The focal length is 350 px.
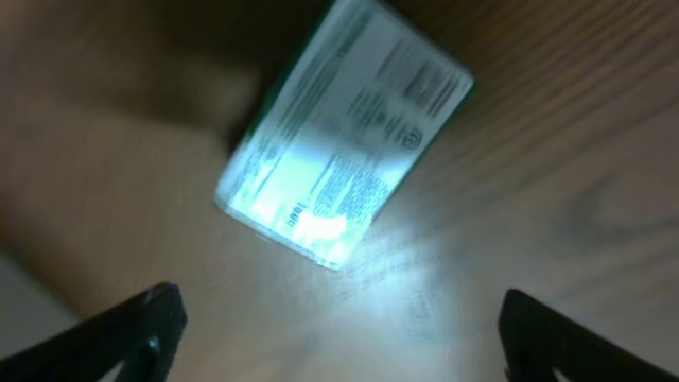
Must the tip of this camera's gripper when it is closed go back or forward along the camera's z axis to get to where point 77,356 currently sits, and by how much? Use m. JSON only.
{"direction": "back", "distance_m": 0.032}

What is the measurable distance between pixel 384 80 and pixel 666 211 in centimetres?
15.7

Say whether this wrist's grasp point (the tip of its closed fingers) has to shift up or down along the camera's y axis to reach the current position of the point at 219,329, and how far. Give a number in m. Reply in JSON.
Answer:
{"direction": "down", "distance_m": 0.039}

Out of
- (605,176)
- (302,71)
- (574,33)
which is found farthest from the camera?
(605,176)

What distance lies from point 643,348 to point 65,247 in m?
0.307

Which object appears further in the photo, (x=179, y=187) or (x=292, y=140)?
(x=179, y=187)

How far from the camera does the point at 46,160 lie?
0.148m

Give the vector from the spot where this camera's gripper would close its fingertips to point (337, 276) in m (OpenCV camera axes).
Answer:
(0.001, 0.008, 0.076)

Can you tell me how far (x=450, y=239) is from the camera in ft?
0.541

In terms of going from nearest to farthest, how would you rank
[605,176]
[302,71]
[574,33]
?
[302,71] → [574,33] → [605,176]

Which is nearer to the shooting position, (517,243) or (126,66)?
(126,66)

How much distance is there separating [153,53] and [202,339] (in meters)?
0.141

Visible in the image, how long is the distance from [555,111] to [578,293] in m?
0.098

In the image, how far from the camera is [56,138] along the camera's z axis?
0.145 m

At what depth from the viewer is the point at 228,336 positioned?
7.16 inches

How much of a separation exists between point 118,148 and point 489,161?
0.531 ft

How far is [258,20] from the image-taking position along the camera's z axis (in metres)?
0.131

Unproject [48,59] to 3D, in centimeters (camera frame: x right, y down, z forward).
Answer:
(-11.4, -5.1, 13.5)

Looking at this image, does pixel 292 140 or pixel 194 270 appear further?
pixel 194 270

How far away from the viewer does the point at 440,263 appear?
170 millimetres

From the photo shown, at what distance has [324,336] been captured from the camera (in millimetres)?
183

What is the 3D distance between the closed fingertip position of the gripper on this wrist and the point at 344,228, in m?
0.040

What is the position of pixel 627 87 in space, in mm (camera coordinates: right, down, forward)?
(122, -43, 142)

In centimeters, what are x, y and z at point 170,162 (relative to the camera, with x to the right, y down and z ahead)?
(-7.3, -1.2, 15.0)

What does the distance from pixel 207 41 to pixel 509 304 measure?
0.137 metres

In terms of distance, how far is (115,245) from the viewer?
16.3 centimetres

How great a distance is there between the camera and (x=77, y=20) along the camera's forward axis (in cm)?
13.0
